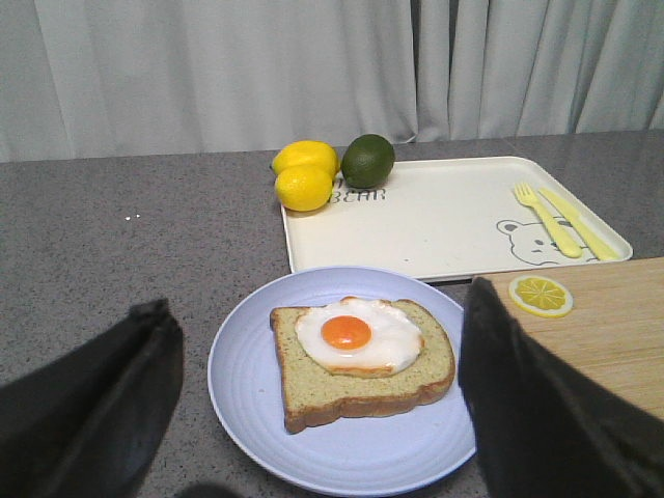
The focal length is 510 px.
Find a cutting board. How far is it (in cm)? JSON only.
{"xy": [609, 337], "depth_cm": 44.1}
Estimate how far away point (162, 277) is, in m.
0.53
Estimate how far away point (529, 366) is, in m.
0.09
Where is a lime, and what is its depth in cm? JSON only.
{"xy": [367, 161], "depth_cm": 65.4}
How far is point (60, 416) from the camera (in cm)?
7.0
